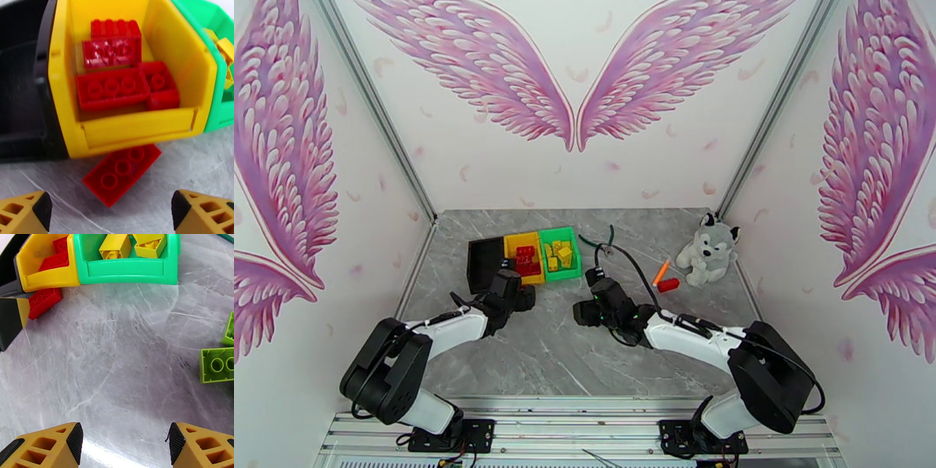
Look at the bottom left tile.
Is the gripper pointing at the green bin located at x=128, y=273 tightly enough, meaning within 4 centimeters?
No

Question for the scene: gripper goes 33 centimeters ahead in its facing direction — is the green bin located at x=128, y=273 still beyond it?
No

